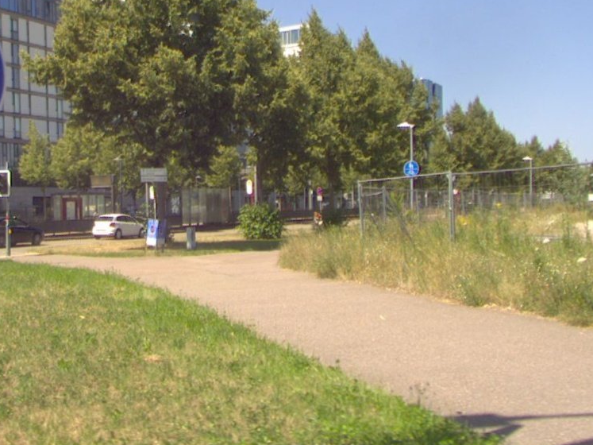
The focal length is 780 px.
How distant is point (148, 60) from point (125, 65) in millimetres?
953

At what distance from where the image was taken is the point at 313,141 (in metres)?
40.5

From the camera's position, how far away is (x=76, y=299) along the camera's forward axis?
38.9ft

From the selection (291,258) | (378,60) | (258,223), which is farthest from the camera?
(378,60)

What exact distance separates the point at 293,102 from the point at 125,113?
13801mm

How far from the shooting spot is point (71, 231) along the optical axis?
44.5 meters

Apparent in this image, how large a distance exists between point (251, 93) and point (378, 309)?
17730 millimetres

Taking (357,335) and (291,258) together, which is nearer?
(357,335)

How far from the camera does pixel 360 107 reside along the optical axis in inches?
1881

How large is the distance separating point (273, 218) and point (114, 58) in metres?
15.6

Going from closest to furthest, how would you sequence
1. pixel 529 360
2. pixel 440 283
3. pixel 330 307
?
pixel 529 360
pixel 330 307
pixel 440 283

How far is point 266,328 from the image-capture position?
33.3 ft

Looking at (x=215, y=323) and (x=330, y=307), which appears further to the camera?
(x=330, y=307)

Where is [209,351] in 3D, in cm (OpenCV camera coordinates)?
(-86, 123, 774)

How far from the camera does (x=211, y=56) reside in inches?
1122

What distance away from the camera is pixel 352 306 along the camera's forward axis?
12.0 meters

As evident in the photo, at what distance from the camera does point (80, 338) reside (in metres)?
7.79

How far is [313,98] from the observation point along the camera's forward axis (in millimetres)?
40389

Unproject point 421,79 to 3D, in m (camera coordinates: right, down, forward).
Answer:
(8.53, -9.80, 58.92)

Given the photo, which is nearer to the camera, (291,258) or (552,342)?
(552,342)

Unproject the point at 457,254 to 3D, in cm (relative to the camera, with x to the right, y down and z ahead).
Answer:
(245, 48, 1321)

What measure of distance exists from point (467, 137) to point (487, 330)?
78.0 meters

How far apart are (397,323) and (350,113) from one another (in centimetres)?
3754
